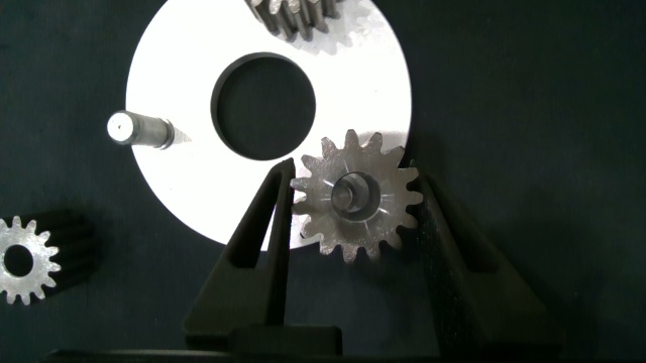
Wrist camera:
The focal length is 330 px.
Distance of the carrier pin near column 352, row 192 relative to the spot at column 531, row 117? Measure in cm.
10.4
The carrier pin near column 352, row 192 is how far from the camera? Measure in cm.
10.4
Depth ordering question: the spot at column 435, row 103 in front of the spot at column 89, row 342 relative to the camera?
Yes
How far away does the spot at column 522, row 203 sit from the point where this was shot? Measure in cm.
15.3
